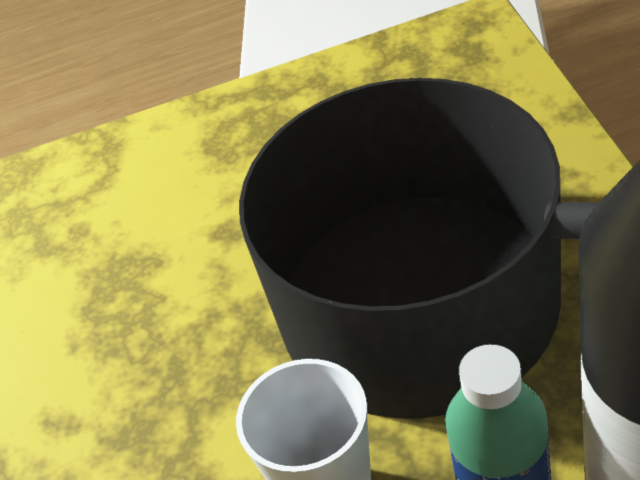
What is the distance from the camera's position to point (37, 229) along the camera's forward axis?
917 mm

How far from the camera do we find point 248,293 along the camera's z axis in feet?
2.73

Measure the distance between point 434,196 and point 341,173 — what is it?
0.252 feet

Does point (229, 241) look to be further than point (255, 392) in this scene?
Yes

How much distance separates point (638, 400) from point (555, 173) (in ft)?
0.70

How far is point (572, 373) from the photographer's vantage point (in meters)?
0.74

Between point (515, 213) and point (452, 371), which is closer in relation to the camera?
point (452, 371)

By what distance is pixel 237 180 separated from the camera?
0.91 m

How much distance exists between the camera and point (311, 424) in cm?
69.4

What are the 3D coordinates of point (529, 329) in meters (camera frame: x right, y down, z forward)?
(0.129, 0.055, 0.713)

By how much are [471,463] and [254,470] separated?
182mm

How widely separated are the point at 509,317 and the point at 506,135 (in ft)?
0.47

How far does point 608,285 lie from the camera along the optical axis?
1.571 ft

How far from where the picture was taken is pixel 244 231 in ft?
2.33

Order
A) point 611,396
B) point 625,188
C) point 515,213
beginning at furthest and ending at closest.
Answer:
point 515,213 > point 611,396 > point 625,188

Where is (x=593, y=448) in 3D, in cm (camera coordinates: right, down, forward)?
(13.8, 10.5, 58.2)

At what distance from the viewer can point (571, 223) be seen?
671mm

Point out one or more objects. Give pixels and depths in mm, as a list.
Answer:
- pot [410, 235]: 835 mm
